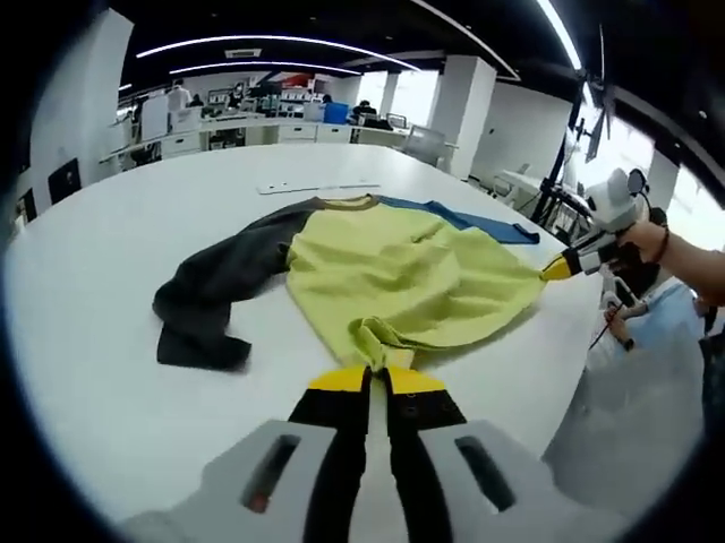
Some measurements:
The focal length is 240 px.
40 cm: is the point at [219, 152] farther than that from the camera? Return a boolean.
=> True
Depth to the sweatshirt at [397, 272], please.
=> That's 26.3 cm.
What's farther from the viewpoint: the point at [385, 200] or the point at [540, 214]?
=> It's the point at [540, 214].
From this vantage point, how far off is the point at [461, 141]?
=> Depth: 365.4 cm.
